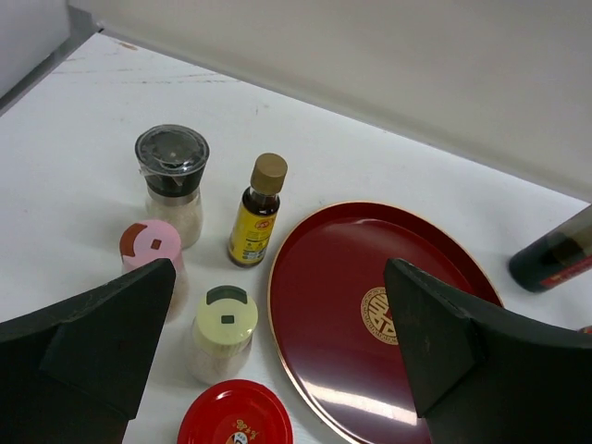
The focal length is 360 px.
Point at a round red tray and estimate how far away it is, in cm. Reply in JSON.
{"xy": [324, 278], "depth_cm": 42.9}
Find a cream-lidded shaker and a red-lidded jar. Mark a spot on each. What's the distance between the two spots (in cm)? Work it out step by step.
Cream-lidded shaker: at (224, 331), depth ≈ 26.2 cm
Red-lidded jar: at (236, 419), depth ≈ 21.1 cm
Gap in the image plane ≈ 4.1 cm
Depth gap = 26.2 - 21.1 = 5.1 cm
Straight-line distance = √(gap in the image plane² + depth gap²) = √(4.1² + 5.1²) = 6.5 cm
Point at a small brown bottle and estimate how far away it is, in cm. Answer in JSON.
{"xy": [254, 213], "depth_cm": 33.9}
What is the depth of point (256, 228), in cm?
35.5
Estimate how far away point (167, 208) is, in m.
0.342
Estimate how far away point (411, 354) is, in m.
0.118
